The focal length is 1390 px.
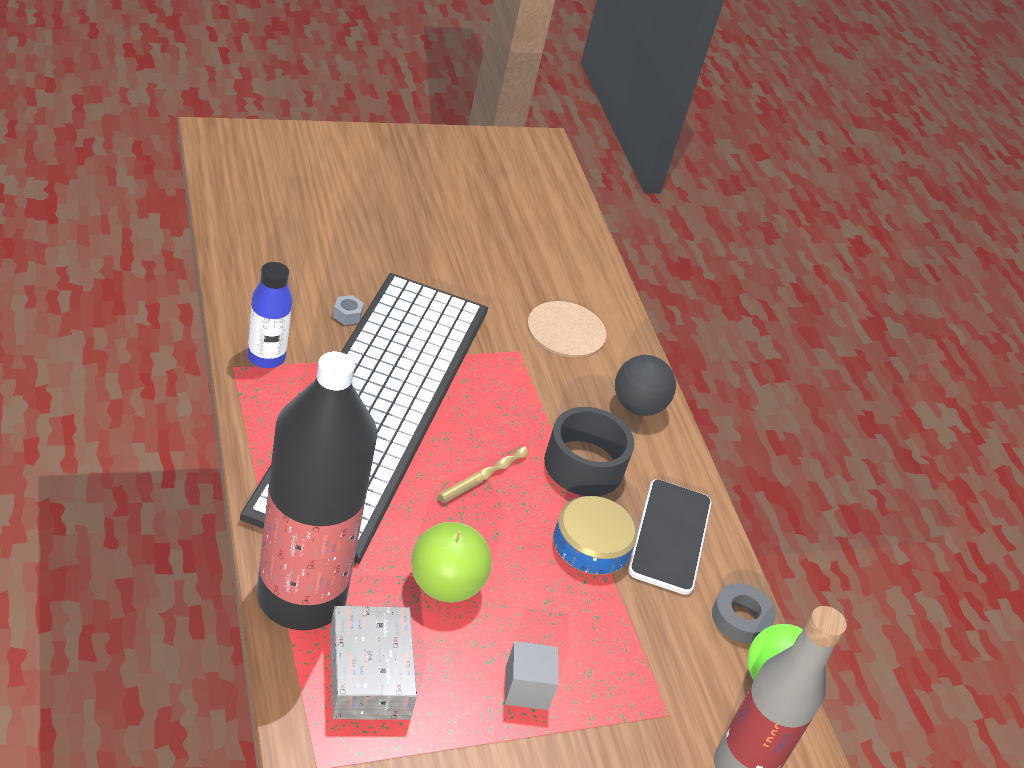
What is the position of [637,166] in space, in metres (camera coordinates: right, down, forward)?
(0.307, -0.533, 3.401)

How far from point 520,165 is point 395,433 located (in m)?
0.59

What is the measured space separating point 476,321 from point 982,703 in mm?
1317

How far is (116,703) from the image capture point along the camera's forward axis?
2109 millimetres

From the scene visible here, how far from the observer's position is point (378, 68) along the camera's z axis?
3.54m

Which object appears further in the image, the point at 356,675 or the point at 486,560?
the point at 486,560

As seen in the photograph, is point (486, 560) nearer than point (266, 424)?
Yes

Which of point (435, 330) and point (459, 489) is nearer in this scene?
point (459, 489)

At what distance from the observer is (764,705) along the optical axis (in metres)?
1.22

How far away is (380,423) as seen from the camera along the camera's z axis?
1523 mm

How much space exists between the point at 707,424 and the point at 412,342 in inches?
51.39

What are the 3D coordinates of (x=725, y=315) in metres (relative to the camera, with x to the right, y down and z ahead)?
(0.475, -0.152, 3.089)

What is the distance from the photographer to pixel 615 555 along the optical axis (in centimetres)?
143.0

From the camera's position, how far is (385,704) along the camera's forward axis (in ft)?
4.13

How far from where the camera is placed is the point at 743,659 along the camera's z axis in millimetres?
1408

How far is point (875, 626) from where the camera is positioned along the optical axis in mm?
2518

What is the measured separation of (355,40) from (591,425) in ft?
7.58
